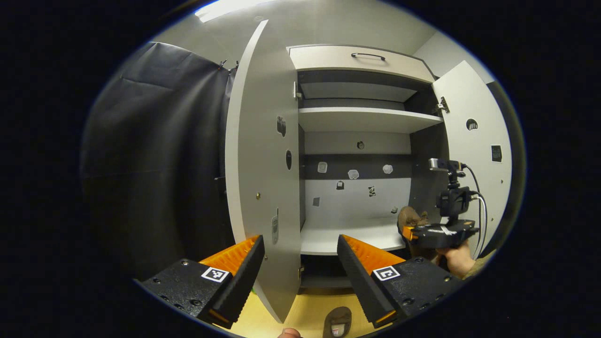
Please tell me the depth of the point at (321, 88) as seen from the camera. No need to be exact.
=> 496 millimetres.
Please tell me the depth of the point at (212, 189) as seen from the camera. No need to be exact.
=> 644 millimetres.
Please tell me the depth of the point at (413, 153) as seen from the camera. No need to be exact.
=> 532 millimetres.
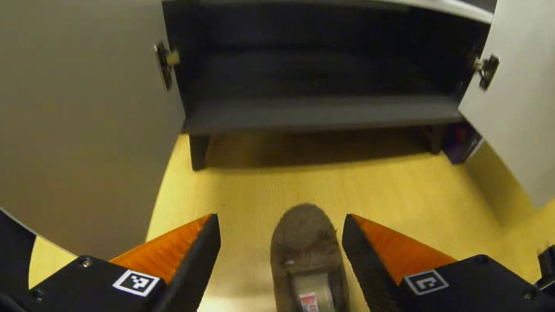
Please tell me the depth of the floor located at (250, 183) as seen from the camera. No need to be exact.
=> 386 millimetres.
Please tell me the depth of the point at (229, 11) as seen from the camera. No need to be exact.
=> 446 millimetres.
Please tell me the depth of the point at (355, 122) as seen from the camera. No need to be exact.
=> 321 millimetres.
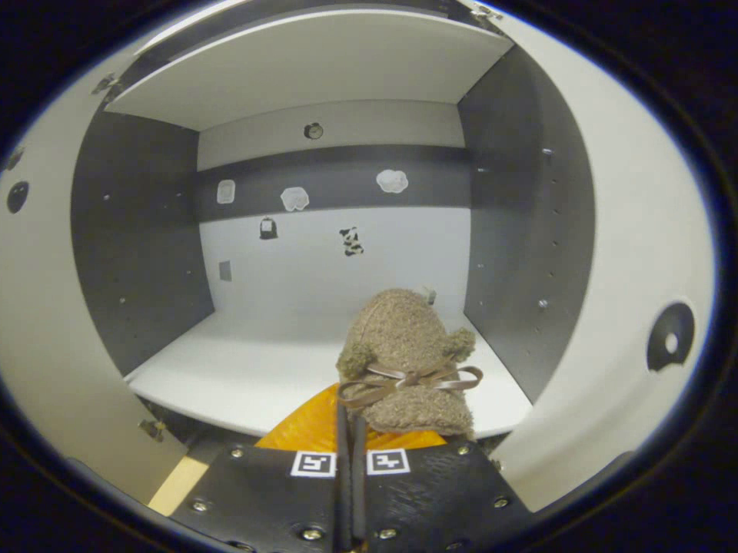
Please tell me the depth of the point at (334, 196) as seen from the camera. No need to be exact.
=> 376 millimetres.
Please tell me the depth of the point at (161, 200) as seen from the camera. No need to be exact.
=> 274 millimetres.
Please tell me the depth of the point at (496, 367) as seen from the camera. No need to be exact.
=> 265 millimetres.
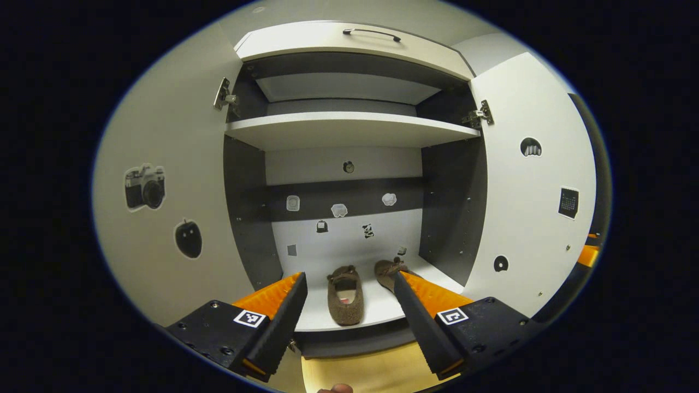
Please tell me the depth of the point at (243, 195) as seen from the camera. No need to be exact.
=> 297 millimetres.
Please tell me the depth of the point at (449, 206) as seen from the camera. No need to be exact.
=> 430 millimetres.
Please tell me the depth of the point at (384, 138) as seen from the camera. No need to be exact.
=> 387 millimetres.
